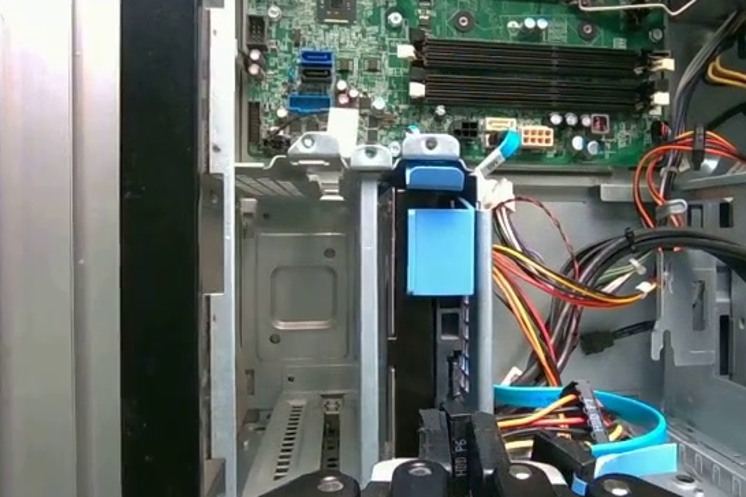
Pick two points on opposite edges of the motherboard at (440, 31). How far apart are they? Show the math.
True span ~ 24.1 cm
Edges: (245, 31), (664, 31)
Span in the image = 664 - 245 = 419 px
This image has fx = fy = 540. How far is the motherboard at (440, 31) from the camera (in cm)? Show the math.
Depth = focal length * true span / span in the image = 540 * 24.1 / 419 = 31.1 cm
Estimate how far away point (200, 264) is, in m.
0.139
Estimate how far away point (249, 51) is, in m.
0.284
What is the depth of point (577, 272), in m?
0.278
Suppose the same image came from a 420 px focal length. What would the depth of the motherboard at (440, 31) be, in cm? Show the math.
Depth = focal length * true span / span in the image = 420 * 24.1 / 419 = 24.2 cm
